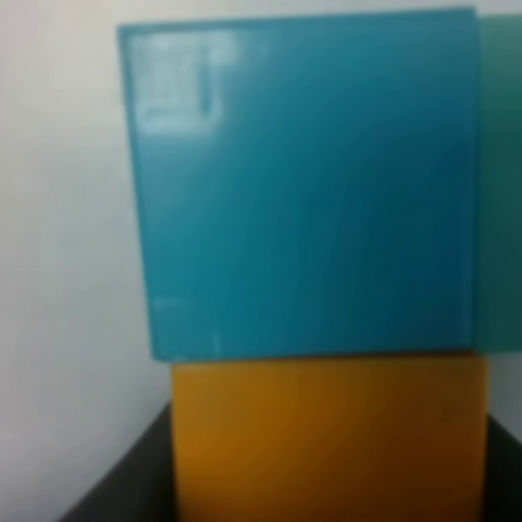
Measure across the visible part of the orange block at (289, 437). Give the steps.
True size ≈ 4.3 cm
Edges: (172, 437), (485, 437)
Size in the image = 485 - 172 = 313 px
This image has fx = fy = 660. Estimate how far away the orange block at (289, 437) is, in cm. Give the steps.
Distance from the camera = focal length * true size / size in the image = 660 * 4.3 / 313 = 9.1 cm
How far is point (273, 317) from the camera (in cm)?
8.6
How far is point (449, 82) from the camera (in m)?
0.08
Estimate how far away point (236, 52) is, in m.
0.08
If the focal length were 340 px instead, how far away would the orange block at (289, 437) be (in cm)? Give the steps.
Distance from the camera = focal length * true size / size in the image = 340 * 4.3 / 313 = 4.7 cm
